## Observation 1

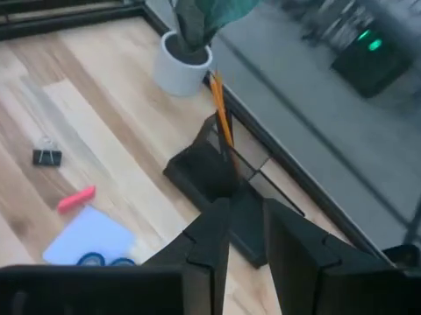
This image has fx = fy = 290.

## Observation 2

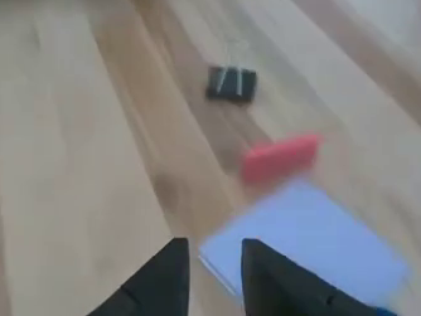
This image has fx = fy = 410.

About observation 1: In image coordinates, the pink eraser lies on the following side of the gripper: left.
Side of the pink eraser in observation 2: right.
